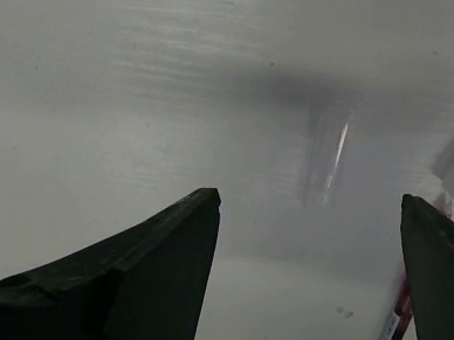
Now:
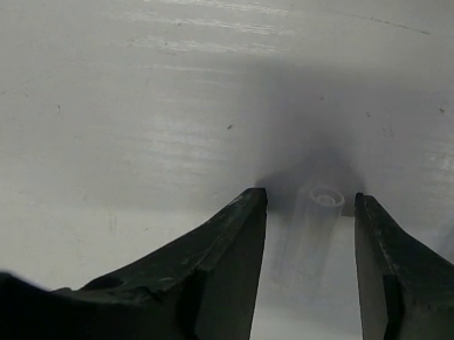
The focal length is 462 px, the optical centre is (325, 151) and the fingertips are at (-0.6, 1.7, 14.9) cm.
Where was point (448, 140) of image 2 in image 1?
[436, 77]
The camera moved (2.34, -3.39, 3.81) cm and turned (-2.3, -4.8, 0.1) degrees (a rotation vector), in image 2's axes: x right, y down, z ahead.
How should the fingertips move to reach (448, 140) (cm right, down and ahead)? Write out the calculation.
Same point in image 1: (436, 77)
Lens distortion: small
Without the rotation = (436, 77) rotated by (2.3, 4.8, -0.1) degrees = (479, 56)
Shift in y = 56 - 140 = -84 px
Pixels from centre = 56 - 151 = -95 px
Depth = (focal length * move down - pixels from centre * move ahead) / shift = (462 * (-3.39) - (-95) * 3.81) / (-84) = (-1566.18 - (-361.95)) / (-84) = -1204.23 / (-84) = 14.3 cm
Right of the camera = (x - centre x) * depth / focal length = (448 - 325) * 14.3 / 462 = 3.8 cm
Down from the camera = (y - centre y) * depth / focal length = (140 - 151) * 14.3 / 462 = -0.3 cm
Offset = (right, down, depth) - fingertips = (3.8, -0.3, 14.3) - (-0.6, 1.7, 14.9) = (4.4, -2.0, -0.6) cm
Would the fingertips close on that exact spot? maybe
